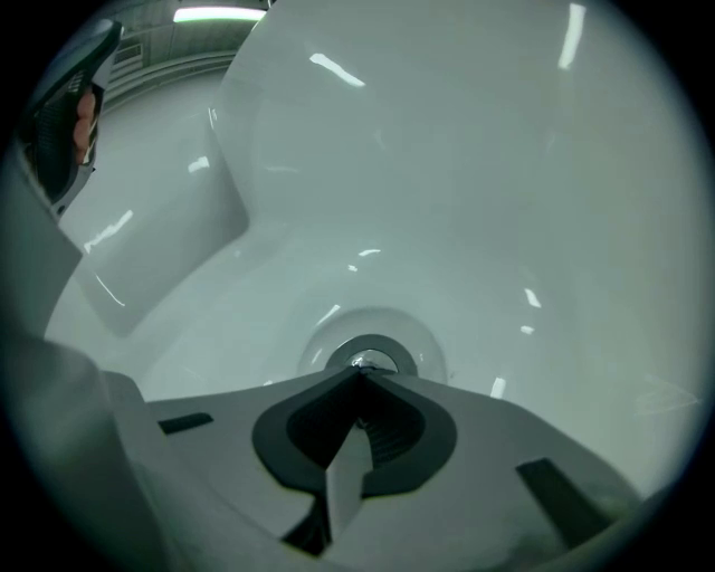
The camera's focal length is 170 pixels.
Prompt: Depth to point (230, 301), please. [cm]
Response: About 37.1 cm

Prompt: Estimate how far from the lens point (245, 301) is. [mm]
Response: About 381 mm

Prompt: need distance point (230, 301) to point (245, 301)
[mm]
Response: About 41 mm

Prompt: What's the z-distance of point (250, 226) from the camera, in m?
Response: About 0.444 m

